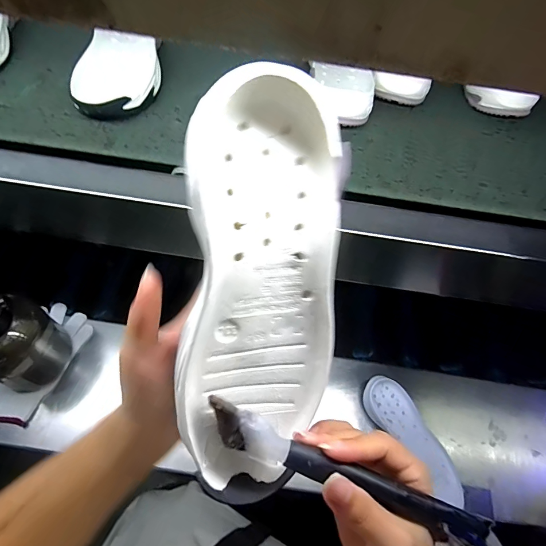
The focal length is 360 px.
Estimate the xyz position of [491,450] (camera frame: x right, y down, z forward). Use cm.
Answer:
(37.0, 30.1, 61.5)

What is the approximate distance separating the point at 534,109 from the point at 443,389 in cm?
45.3

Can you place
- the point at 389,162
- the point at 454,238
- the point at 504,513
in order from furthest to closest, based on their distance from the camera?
the point at 504,513, the point at 389,162, the point at 454,238

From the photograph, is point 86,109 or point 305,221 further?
point 86,109

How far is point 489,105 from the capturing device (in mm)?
432

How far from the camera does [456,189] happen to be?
382 mm

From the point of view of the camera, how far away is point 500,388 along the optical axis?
25.55 inches

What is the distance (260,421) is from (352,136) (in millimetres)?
331

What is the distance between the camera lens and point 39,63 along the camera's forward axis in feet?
1.36

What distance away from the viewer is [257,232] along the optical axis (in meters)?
0.20

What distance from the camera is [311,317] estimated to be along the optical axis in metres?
0.22

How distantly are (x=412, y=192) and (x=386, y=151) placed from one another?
0.06 m

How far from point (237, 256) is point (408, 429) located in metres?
0.55

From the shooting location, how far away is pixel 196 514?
1.530 feet

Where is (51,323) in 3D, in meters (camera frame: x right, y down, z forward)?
(-0.353, 0.081, 0.580)

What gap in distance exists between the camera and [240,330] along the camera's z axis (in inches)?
8.44

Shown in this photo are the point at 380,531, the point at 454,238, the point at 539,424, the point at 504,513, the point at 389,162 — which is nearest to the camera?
the point at 380,531

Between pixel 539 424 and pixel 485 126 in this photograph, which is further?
pixel 539 424

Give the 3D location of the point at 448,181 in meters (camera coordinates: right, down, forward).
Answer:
(0.187, -0.098, 0.389)

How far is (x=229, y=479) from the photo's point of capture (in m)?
0.22

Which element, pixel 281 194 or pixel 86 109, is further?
pixel 86 109

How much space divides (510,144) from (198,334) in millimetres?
431

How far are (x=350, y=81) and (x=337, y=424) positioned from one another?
387 millimetres
